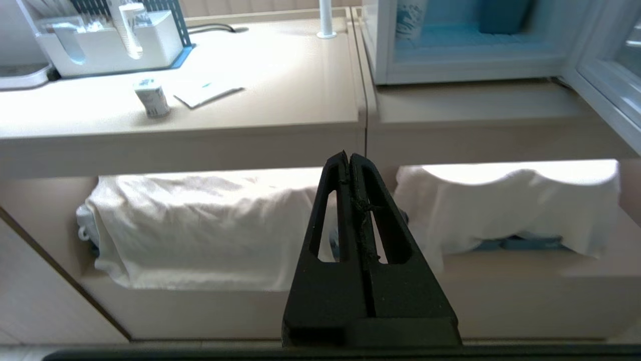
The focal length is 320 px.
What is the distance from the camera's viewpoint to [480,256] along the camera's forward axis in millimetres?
912

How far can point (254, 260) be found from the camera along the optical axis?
0.910 m

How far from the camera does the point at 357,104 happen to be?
0.558 meters

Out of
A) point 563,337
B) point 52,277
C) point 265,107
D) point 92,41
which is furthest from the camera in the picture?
point 563,337

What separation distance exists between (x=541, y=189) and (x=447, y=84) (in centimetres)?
39.3

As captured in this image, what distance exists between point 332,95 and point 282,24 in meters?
0.553

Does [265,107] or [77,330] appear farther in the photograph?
[77,330]

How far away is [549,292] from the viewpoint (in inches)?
35.82

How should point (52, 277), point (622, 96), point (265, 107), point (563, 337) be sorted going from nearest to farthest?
point (622, 96), point (265, 107), point (52, 277), point (563, 337)

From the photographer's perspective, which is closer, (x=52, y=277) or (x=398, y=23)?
(x=398, y=23)

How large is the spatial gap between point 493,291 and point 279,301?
612mm

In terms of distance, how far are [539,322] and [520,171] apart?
22.17 inches

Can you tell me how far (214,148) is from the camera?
1.962 ft

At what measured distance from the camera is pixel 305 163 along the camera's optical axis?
2.026 feet

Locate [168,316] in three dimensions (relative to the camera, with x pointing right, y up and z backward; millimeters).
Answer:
(-498, -437, -1051)

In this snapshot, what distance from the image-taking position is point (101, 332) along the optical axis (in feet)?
3.637

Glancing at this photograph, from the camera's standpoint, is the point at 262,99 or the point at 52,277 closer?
the point at 262,99

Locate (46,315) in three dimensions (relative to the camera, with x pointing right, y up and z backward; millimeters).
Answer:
(-883, -427, -1037)

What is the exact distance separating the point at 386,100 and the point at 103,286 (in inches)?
37.27

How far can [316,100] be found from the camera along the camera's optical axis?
623 mm

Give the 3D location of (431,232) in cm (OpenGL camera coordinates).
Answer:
(29.3, -13.4, -86.5)

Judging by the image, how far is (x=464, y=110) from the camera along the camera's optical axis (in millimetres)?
566

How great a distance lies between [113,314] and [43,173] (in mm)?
611
